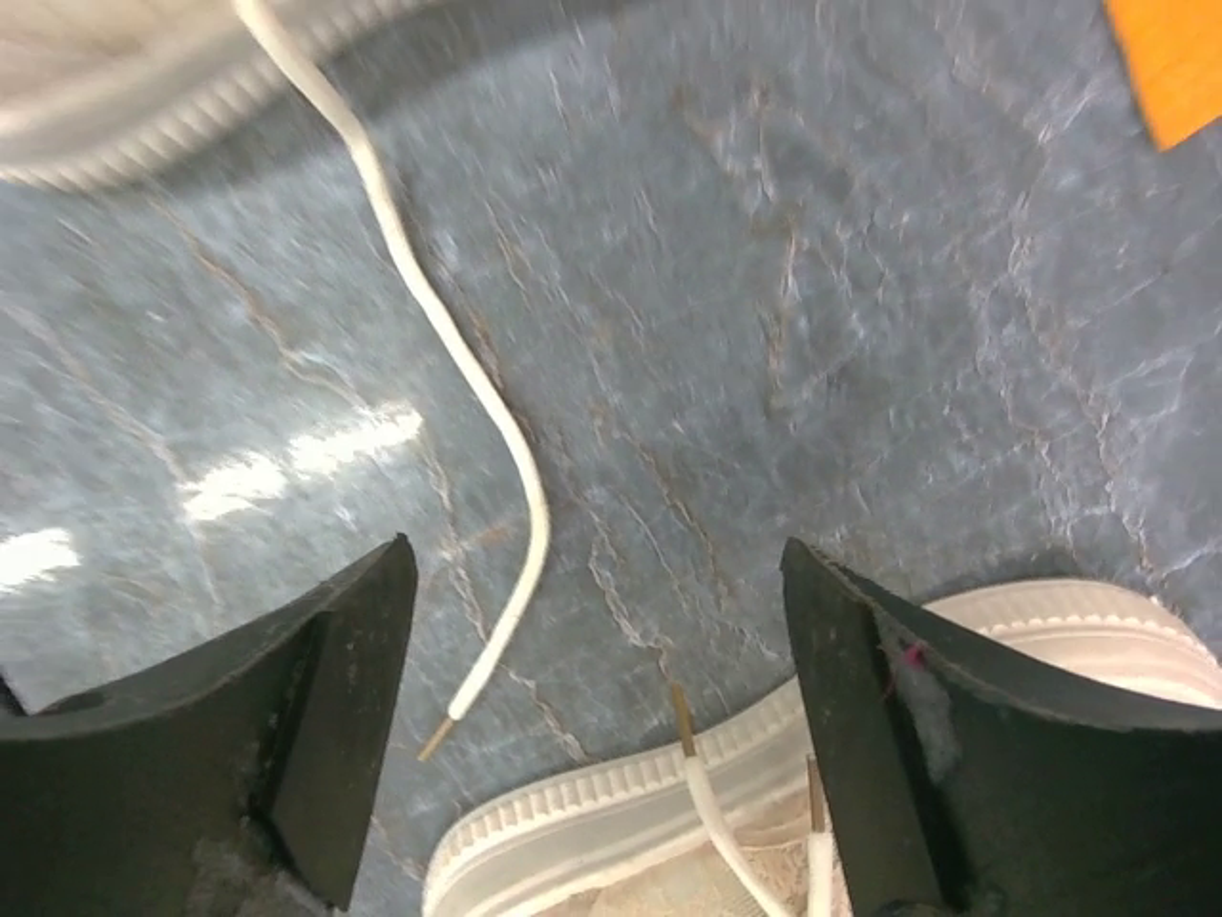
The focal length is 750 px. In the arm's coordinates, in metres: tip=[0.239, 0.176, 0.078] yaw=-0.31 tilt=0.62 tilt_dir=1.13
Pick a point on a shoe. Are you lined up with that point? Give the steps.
Shoe: pixel (604, 839)
Where the gripper would land if lowered straight down: (577, 473)
Gap right in the image ≈ 0.004 m
Gap up in the image ≈ -0.101 m
Image right, in the arm's axes = (cos(yaw), sin(yaw)) = (cos(-0.31), sin(-0.31)) = (0.952, -0.305)
Image up, in the arm's axes = (-sin(yaw), cos(yaw)) = (0.305, 0.952)
Move = gap right × image right + gap up × image up = 0.004 × (0.952, -0.305) + (-0.101) × (0.305, 0.952) = (-0.027, -0.097) m
Goal = tip + move = (0.239, 0.176) + (-0.027, -0.097) = (0.212, 0.079) m
Length of the move = √((-0.027)² + (-0.097)²) = 0.101 m
Lined up (within 0.02 m)? 0.101 ≥ 0.02, so no
